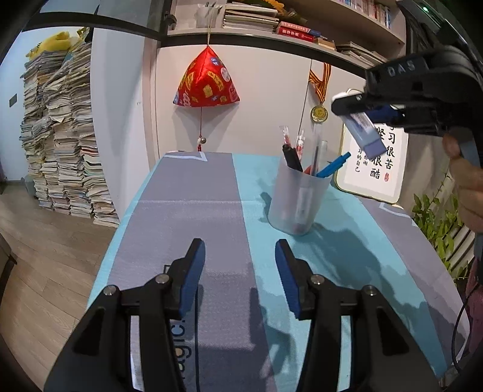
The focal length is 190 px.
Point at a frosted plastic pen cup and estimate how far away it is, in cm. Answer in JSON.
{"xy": [297, 195], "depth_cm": 21.4}
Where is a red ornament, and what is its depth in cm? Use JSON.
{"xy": [207, 83], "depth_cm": 39.1}
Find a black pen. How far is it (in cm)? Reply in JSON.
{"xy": [290, 155], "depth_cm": 19.3}
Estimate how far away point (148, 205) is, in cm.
26.2
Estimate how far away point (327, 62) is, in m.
0.485
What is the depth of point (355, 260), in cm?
21.5
